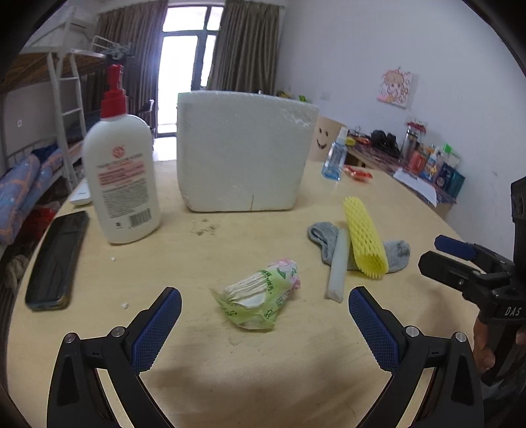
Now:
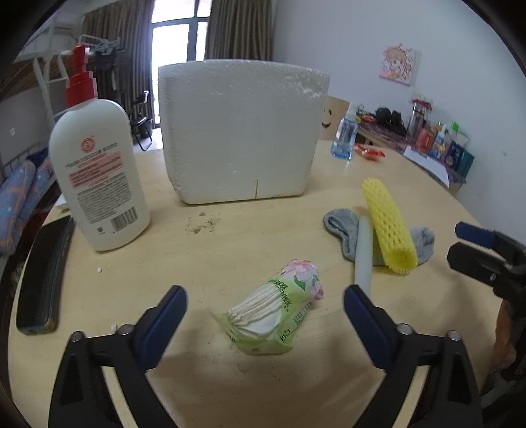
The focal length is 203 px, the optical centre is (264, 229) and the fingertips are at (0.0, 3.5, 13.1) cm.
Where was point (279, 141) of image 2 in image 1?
[273, 163]
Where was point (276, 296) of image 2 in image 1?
[262, 281]
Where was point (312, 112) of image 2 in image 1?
[302, 139]
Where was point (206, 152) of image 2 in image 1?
[213, 168]
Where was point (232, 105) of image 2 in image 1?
[236, 131]
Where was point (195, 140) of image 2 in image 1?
[204, 157]
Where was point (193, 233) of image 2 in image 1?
[196, 235]
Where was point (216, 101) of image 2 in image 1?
[224, 127]
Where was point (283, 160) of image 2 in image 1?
[275, 179]
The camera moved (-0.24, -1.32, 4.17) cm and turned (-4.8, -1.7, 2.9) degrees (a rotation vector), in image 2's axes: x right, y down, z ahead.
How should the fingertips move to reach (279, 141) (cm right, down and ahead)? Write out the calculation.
Match in image 1: (273, 163)
Lens distortion: small
With the camera's turn undone = (273, 163) rotated by (4.8, 1.7, -2.9) degrees = (276, 143)
Shift in x = 276 - 279 = -3 px, too small to triangulate
Estimated depth ≈ 20.1 cm
Right of the camera ≈ 1.6 cm
Down from the camera ≈ -9.3 cm
From the fingertips = (right, down, depth) - fingertips = (1.6, -9.3, 20.1) - (0.0, 3.5, 13.1) = (1.6, -12.8, 7.0) cm
Would the fingertips close on that exact spot? no
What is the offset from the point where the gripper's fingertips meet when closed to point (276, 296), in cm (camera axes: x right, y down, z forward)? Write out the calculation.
Match in image 1: (262, 281)
Lens distortion: small
With the camera's turn undone = (262, 281) rotated by (4.8, 1.7, -2.9) degrees = (270, 263)
Shift in y = 263 - 296 = -33 px
Pixels from centre = 263 - 229 = 34 px
Depth = (focal length × move down - pixels from centre × move ahead) / shift = (203 × (-1.32) - 34 × 4.17) / (-33) = (-267.96 - 141.78) / (-33) = -409.74 / (-33) = 12.4 cm
Right of the camera ≈ 0.7 cm
Down from the camera ≈ 4.3 cm
From the fingertips = (right, down, depth) - fingertips = (0.7, 4.3, 12.4) - (0.0, 3.5, 13.1) = (0.7, 0.8, -0.7) cm
Would the fingertips close on that exact spot? yes
